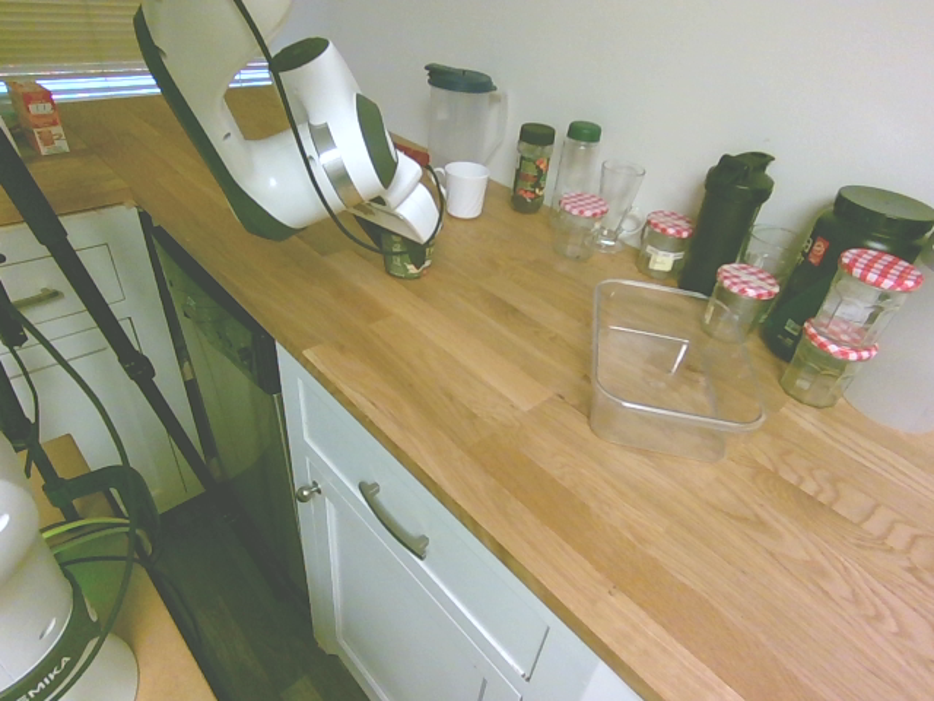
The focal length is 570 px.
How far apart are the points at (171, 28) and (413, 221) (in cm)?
35.0
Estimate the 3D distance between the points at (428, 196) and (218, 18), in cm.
35.4
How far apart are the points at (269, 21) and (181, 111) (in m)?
0.116
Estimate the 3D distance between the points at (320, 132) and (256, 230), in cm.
11.9
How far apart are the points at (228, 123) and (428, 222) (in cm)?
28.5
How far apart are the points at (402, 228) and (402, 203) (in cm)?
6.1
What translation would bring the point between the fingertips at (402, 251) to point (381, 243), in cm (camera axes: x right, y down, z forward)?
-3.2, -1.4, 0.3
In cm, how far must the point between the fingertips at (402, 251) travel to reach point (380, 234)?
4.2
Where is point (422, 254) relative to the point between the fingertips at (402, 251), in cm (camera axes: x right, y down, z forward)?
3.4, 1.0, -3.0
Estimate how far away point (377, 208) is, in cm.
74.8
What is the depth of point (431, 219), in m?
0.729
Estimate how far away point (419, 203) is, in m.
0.704
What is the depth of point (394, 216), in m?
0.737
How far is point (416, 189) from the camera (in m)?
0.702
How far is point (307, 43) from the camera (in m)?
0.580
